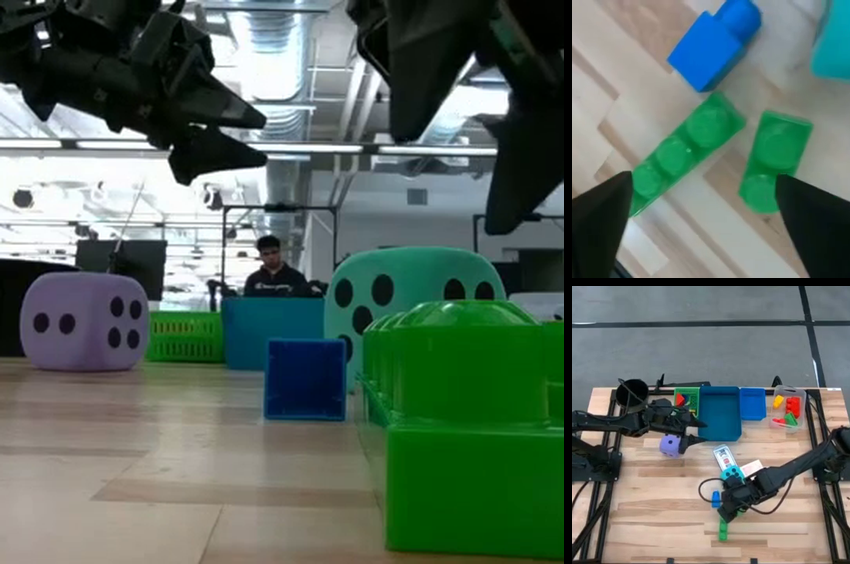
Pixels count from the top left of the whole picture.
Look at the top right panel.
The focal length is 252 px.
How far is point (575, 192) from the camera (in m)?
0.266
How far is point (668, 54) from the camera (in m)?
0.193
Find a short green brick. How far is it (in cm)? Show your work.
Position in the image: (773, 158)
Opposite edges: (756, 212), (789, 116)
Span in the image = √((789 - 756)² + (212 - 116)²) = 102 px
Actual span ≈ 6.3 cm
Depth = focal length × actual span / span in the image = 252 × 6.3 / 102 = 15.6 cm
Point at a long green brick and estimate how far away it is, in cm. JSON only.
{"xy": [681, 155], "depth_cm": 16.6}
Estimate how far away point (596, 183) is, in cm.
25.2
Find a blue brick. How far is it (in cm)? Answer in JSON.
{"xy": [713, 42], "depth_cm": 14.8}
